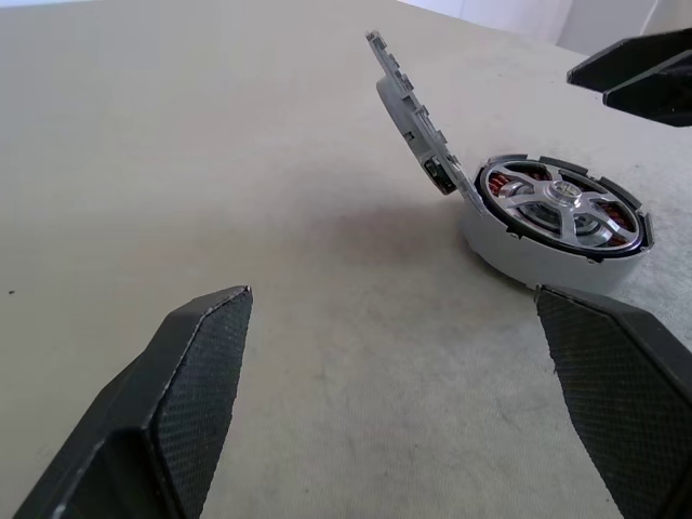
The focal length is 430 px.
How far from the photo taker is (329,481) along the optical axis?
5.37 inches

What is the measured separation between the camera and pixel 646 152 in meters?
0.35

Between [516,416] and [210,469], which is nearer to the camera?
[210,469]

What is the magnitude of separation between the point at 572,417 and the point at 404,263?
13.6cm

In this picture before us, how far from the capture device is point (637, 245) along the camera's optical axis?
203 millimetres

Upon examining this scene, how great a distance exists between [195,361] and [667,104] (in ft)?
0.68

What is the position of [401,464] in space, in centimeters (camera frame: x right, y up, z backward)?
(1.9, -6.9, -14.3)

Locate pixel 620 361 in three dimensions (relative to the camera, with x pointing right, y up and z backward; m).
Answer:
(0.046, -0.017, -0.071)

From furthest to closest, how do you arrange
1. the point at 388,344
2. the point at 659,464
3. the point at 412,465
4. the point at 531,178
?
the point at 531,178 > the point at 388,344 > the point at 412,465 > the point at 659,464

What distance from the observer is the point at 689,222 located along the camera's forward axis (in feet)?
0.90

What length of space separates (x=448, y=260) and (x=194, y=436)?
177 millimetres

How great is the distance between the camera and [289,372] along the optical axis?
16.5 cm

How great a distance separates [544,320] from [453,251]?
13.2 centimetres

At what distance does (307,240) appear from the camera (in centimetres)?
22.2

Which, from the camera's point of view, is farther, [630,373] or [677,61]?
[677,61]

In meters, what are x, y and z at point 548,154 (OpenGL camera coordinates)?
(0.158, 0.084, -0.329)

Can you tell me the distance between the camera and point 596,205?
22.1cm

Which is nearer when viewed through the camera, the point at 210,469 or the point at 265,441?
the point at 210,469

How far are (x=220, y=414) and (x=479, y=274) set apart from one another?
0.17m

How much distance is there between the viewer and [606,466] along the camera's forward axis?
0.07 m

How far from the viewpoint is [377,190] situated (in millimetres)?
261

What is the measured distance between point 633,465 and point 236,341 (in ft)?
0.25

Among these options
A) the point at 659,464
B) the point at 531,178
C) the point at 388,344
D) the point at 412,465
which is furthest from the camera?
the point at 531,178
